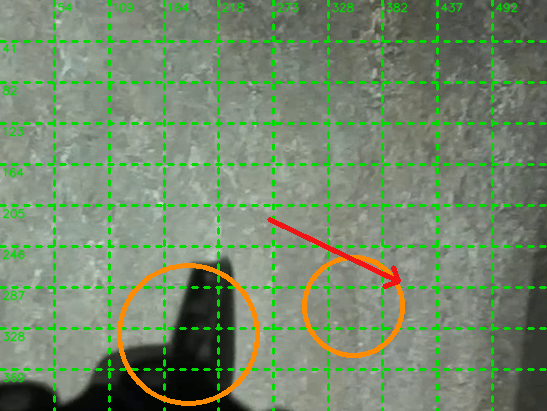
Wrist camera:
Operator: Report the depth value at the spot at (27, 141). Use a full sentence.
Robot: Seen from the camera, the spot at (27, 141) lies at a depth of 34.2 inches.
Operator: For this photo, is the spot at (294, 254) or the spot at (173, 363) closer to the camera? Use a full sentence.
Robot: Between the spot at (173, 363) and the spot at (294, 254), the nearer to the camera turns out to be the spot at (173, 363).
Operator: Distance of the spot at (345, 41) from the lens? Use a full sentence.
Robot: The estimated depth of the spot at (345, 41) from the camera is 34.0 inches.
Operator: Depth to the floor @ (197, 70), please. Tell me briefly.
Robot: The floor @ (197, 70) sits 33.9 inches from the camera.
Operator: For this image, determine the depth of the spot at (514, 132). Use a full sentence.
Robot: The estimated depth of the spot at (514, 132) from the camera is 35.1 inches.
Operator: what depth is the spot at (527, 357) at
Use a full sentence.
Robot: Relative to the camera, the spot at (527, 357) sits at a depth of 37.3 inches.
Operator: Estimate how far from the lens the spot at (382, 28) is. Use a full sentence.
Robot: The spot at (382, 28) has a depth from the camera of 34.0 inches.
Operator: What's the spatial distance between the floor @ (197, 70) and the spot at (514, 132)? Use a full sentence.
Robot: The floor @ (197, 70) and the spot at (514, 132) sit about 14.2 inches from each other.
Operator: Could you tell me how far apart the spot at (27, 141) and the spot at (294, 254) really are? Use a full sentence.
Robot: The real-world distance between the spot at (27, 141) and the spot at (294, 254) is approximately 12.5 inches.
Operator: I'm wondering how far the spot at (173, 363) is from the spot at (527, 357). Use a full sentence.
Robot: The straight-line distance between the spot at (527, 357) and the spot at (173, 363) is 35.4 inches.
